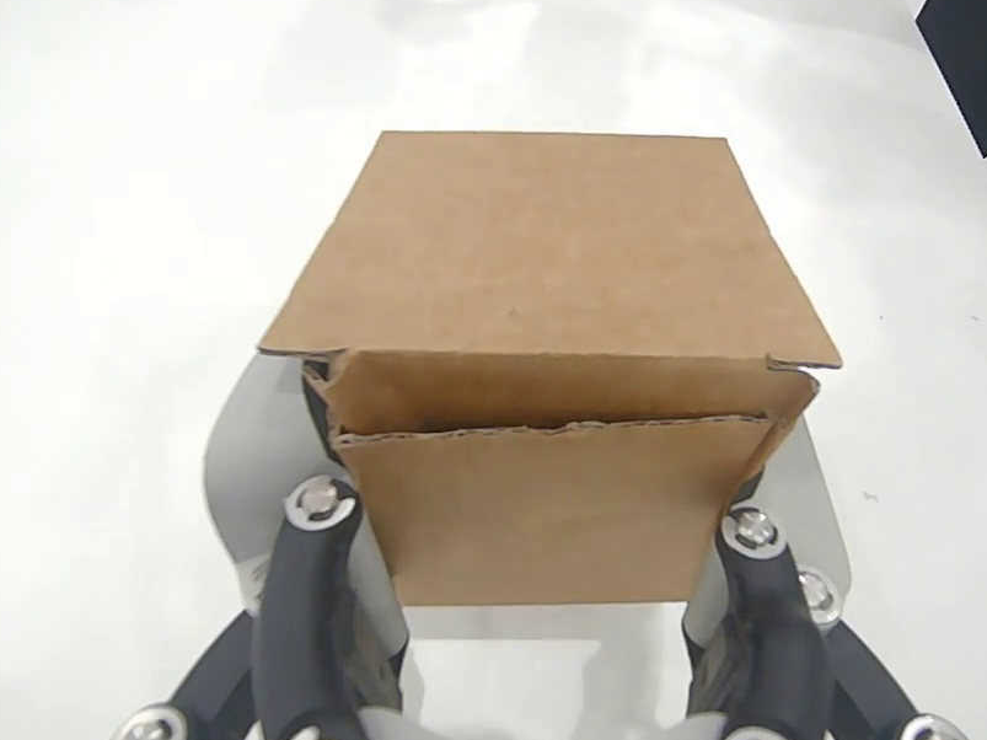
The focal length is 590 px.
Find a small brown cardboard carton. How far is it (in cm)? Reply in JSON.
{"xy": [553, 346], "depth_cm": 8.3}
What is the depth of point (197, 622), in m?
0.167
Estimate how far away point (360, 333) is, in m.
0.084
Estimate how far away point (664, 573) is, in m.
0.124
